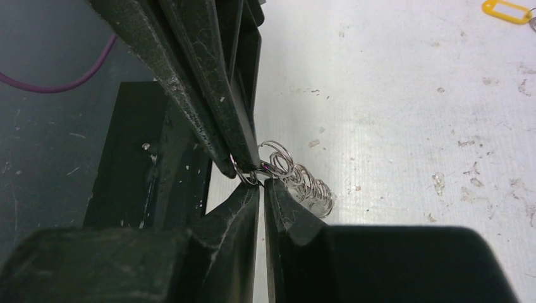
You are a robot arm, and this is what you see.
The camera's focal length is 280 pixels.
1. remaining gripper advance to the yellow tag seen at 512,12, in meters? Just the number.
0.230
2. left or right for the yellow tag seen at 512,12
right
